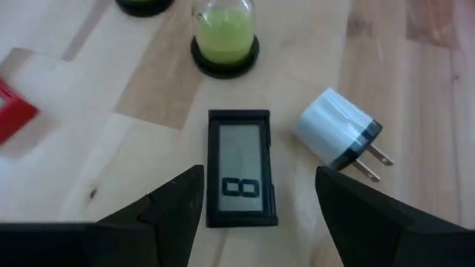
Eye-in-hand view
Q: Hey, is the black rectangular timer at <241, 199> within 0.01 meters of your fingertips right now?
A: no
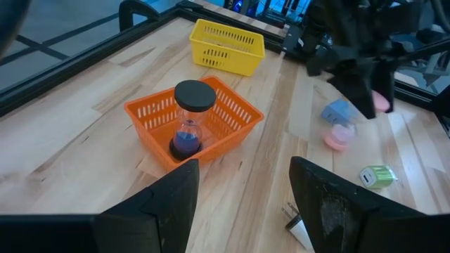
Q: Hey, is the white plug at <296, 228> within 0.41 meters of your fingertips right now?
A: yes
